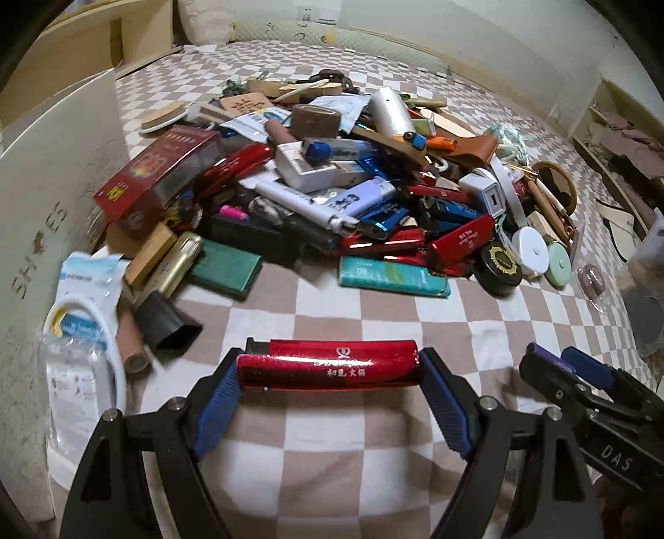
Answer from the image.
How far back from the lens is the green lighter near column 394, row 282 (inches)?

6.5 in

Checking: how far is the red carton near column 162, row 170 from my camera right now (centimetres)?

12.0 cm

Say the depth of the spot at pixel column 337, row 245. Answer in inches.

5.9 in

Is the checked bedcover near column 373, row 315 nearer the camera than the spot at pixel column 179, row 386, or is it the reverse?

the spot at pixel column 179, row 386

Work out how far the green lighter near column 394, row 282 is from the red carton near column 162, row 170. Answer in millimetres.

167 mm

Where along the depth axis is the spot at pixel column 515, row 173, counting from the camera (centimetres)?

24.6 cm

